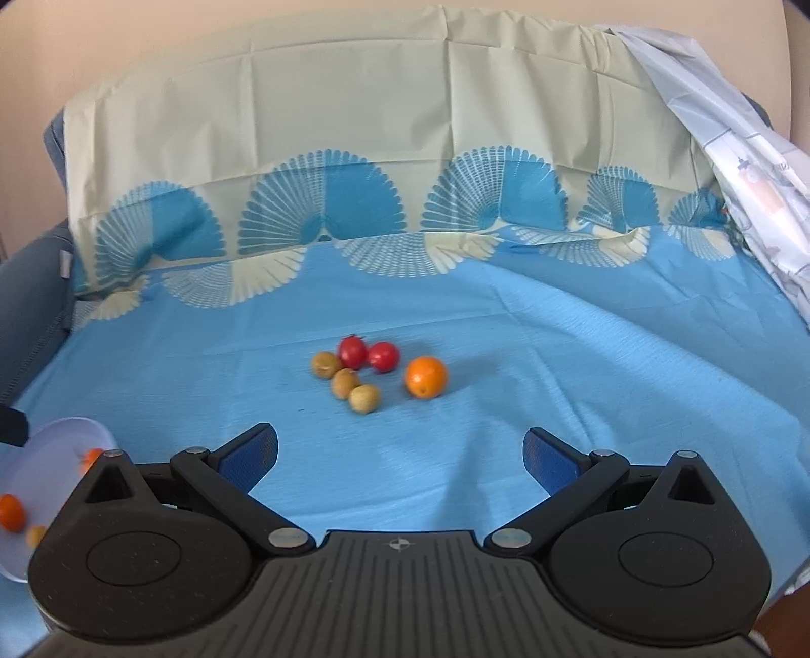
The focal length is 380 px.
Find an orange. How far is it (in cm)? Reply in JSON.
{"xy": [426, 373], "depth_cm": 32.8}
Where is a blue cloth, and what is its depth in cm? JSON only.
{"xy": [659, 355], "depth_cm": 32.6}
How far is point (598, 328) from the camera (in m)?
0.380
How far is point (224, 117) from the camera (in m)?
0.480
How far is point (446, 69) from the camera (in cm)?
50.5
